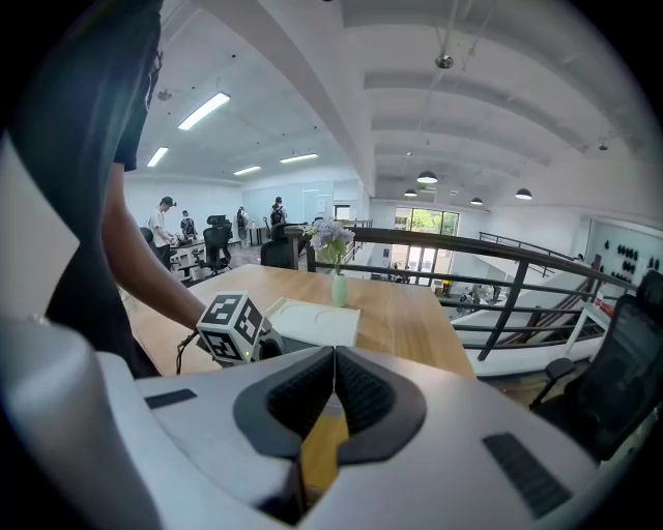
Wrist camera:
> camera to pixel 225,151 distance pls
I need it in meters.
4.05 metres
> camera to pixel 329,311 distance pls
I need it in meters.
0.43 metres
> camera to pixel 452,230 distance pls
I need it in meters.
5.39 metres
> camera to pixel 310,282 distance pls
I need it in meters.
0.80 metres
